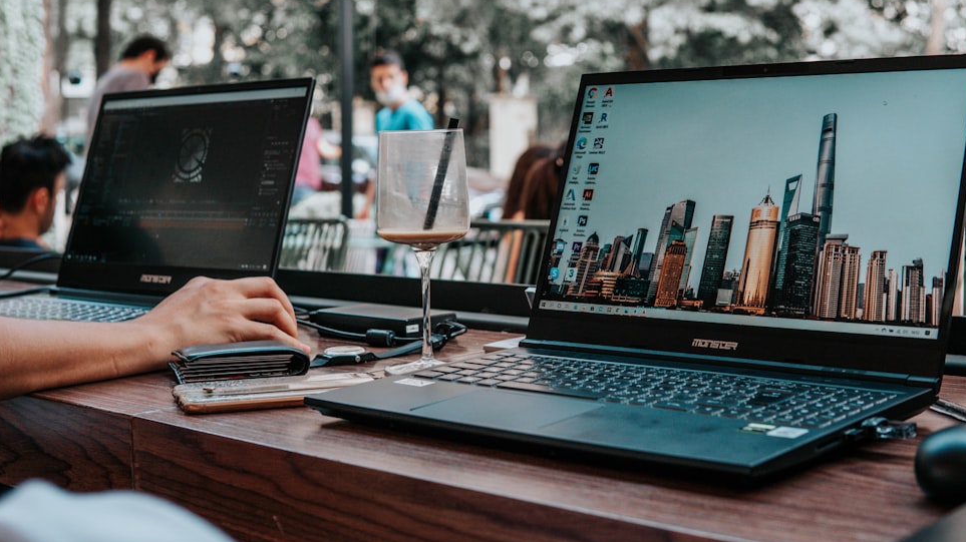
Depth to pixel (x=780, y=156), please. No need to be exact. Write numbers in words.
Forty-five inches
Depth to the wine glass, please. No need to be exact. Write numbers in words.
Forty-nine inches
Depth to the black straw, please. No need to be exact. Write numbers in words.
Forty-nine inches
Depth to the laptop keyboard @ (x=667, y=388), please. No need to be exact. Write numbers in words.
Forty-one inches
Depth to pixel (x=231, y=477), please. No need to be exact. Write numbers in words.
Forty inches
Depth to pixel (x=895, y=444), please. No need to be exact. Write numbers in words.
Thirty-eight inches
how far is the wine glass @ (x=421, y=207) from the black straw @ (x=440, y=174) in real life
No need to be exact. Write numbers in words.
One inch
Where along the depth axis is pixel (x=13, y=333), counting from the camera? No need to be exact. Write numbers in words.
Forty-six inches
